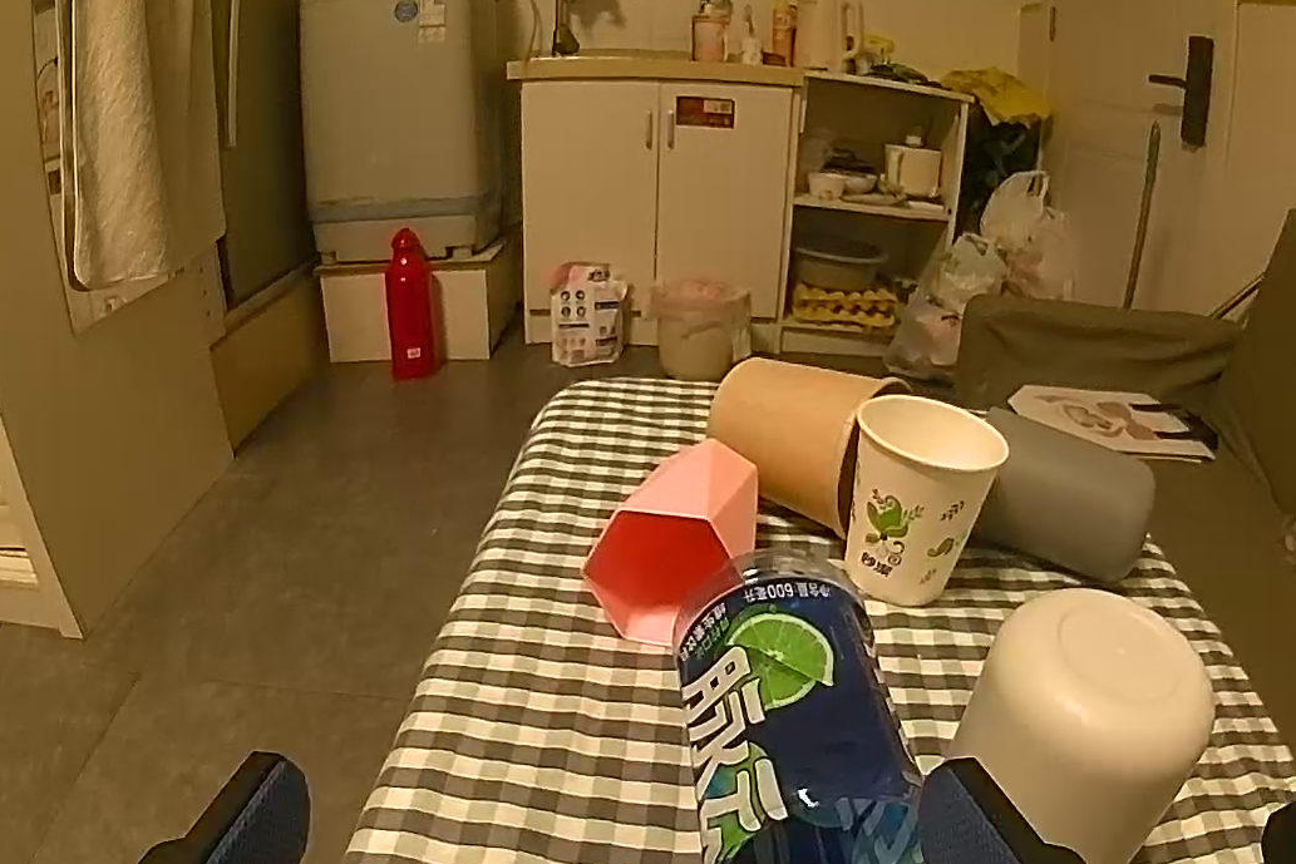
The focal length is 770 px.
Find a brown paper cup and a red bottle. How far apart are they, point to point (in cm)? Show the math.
Brown paper cup: at (782, 415), depth ≈ 38.1 cm
Red bottle: at (405, 285), depth ≈ 184.6 cm
Offset across the image ≈ 85.4 cm
Depth offset = 184.6 - 38.1 = 146.5 cm
Total distance = sqrt(offset across the image^2 + depth offset^2) = sqrt(85.4^2 + 146.5^2) = 169.6 cm
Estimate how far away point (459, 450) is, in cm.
160.8
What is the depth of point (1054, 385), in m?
1.126
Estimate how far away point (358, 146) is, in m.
1.747
